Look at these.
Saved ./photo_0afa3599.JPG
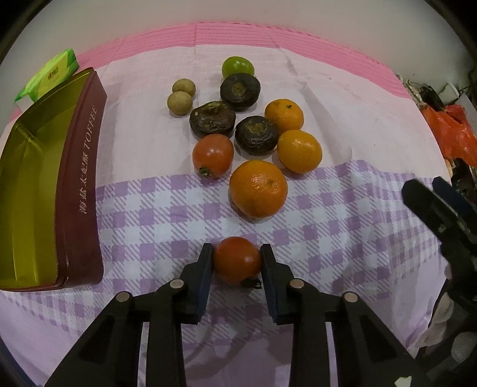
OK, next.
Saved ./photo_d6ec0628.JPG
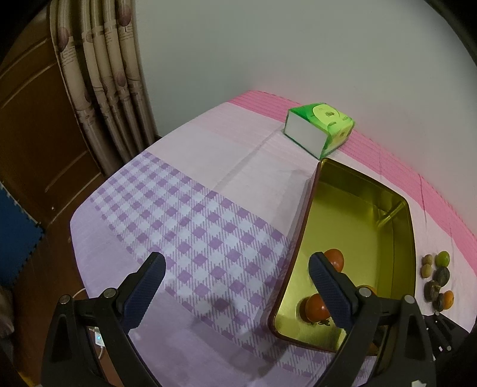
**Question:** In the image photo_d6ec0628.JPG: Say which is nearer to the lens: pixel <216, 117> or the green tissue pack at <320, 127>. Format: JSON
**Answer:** {"value": "green tissue pack at <320, 127>"}

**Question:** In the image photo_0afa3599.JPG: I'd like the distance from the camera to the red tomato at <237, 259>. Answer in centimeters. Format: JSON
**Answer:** {"value_cm": 10.2}

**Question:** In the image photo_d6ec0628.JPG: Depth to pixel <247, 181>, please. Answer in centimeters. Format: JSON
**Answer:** {"value_cm": 26.4}

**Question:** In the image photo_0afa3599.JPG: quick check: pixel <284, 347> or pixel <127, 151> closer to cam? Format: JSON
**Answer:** {"value": "pixel <284, 347>"}

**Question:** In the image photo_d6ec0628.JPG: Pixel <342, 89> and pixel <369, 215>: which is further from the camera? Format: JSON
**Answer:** {"value": "pixel <342, 89>"}

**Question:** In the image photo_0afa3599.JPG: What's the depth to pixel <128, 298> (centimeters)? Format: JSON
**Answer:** {"value_cm": 6.3}

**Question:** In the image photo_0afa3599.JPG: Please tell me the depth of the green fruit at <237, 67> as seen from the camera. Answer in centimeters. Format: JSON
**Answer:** {"value_cm": 15.7}

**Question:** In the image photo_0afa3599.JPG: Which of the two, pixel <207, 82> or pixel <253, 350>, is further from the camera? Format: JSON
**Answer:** {"value": "pixel <207, 82>"}

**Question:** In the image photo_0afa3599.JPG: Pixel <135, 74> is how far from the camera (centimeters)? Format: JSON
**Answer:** {"value_cm": 17.8}

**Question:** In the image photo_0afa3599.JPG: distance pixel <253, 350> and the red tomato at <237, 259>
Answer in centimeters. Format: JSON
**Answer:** {"value_cm": 8.0}

